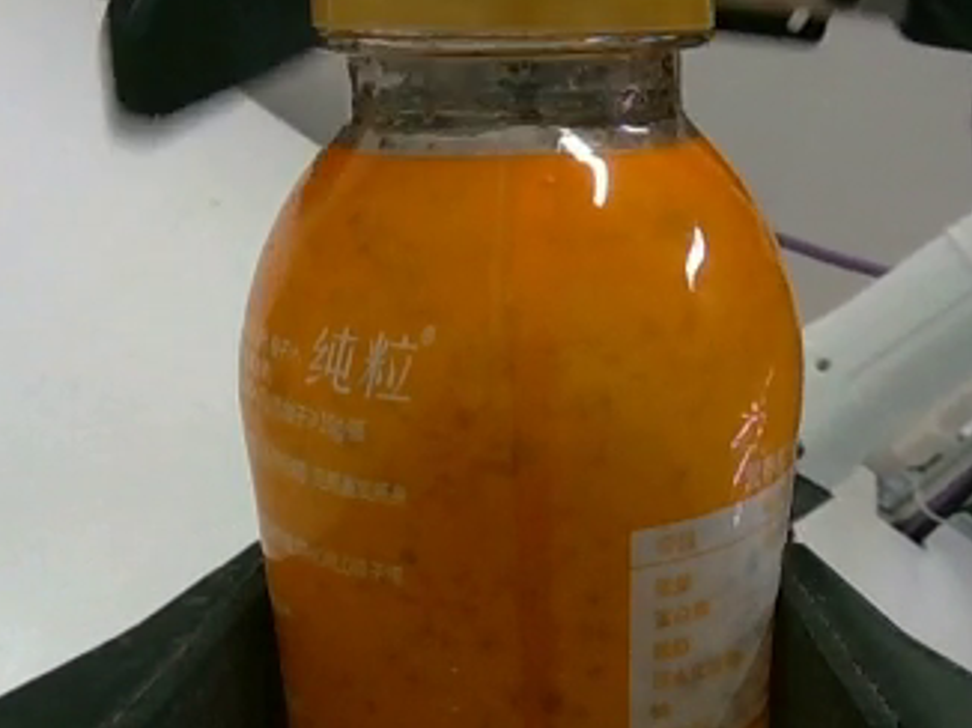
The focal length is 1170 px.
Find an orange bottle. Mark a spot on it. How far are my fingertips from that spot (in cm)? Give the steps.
Where the fingertips would meet: pixel (528, 568), depth ≈ 14.9 cm
Orange bottle: pixel (523, 332), depth ≈ 10.2 cm
Ahead = object depth - fingertip depth = 10.2 - 14.9 = -4.7 cm
Right of the fingertips ≈ 0.1 cm
Down from the fingertips ≈ -2.6 cm
Distance = √(ahead² + right² + down²) = √((-4.7)² + 0.1² + (-2.6)²) = 5.4 cm
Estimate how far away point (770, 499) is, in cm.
12.0
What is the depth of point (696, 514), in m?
0.111
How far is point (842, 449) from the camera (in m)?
0.535
